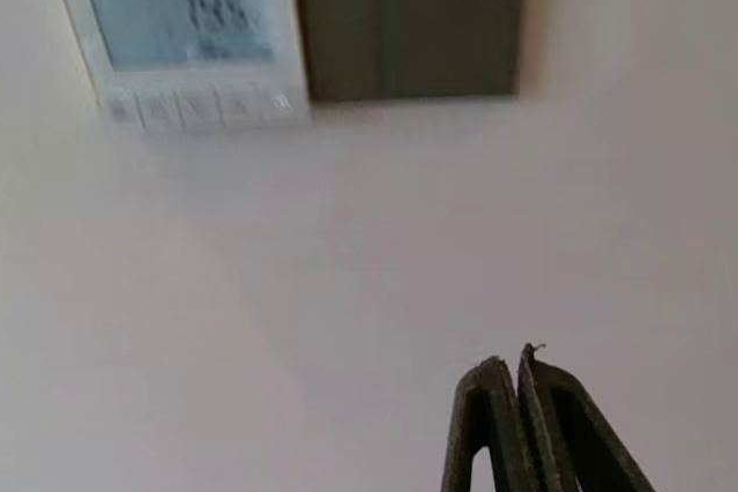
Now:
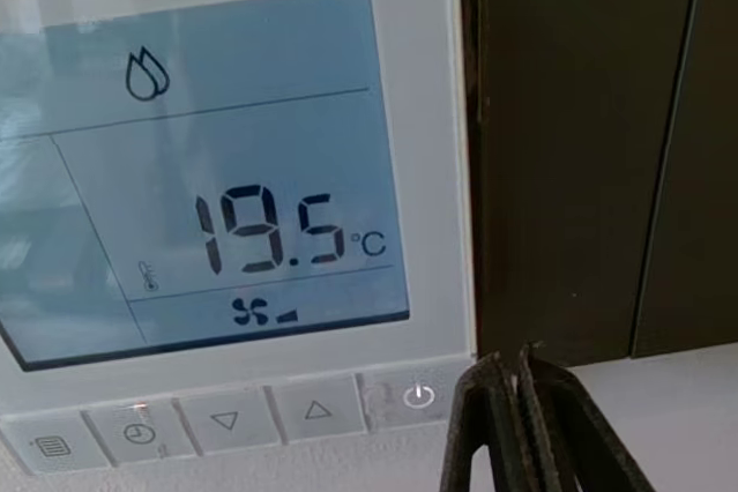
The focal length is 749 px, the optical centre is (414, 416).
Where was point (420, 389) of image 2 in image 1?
[282, 100]
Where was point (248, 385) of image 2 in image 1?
[208, 88]
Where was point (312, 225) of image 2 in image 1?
[234, 10]
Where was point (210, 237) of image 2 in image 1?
[194, 11]
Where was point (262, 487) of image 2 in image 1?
[214, 170]
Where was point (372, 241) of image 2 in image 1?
[258, 21]
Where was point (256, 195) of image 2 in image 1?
out of view
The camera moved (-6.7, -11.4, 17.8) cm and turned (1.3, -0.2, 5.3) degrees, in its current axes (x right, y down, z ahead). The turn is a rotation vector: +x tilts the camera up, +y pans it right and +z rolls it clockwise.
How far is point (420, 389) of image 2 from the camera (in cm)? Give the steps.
Match in image 1: (282, 100)
Lens distortion: small
Without the rotation = (282, 100) rotated by (-1.3, 0.2, -5.3) degrees = (258, 133)
Disparity in y = 133 − 389 = -256 px
Pixels from centre = 133 − 416 = -283 px
Depth = (focal length × move down − pixels from centre × move ahead) ÷ disparity = (749 × (-11.4) − (-283) × 17.8) ÷ (-256) = (-8538.6 − (-5037.4)) ÷ (-256) = -3501.2 ÷ (-256) = 13.7 cm
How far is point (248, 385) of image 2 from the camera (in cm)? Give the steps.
Match in image 1: (208, 88)
Lens distortion: small
Without the rotation = (208, 88) rotated by (-1.3, 0.2, -5.3) degrees = (184, 128)
Disparity in y = 128 − 385 = -257 px
Pixels from centre = 128 − 416 = -288 px
Depth = (focal length × move down − pixels from centre × move ahead) ÷ disparity = (749 × (-11.4) − (-288) × 17.8) ÷ (-257) = (-8538.6 − (-5126.4)) ÷ (-257) = -3412.2 ÷ (-257) = 13.3 cm
